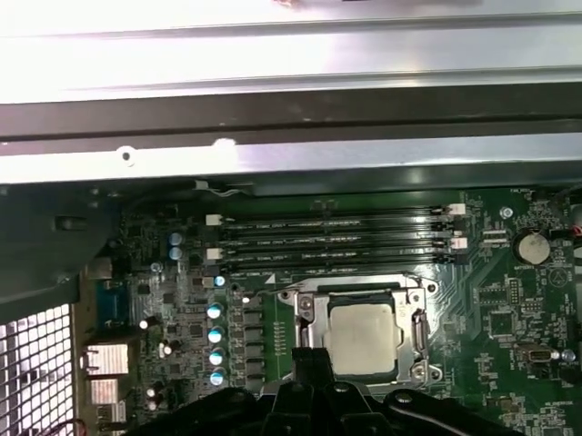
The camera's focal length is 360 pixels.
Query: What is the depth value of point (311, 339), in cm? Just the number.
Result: 22.3
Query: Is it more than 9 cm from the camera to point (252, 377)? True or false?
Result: True.
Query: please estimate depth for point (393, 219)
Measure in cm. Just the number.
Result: 23.1
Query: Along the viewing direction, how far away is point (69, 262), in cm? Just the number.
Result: 15.9
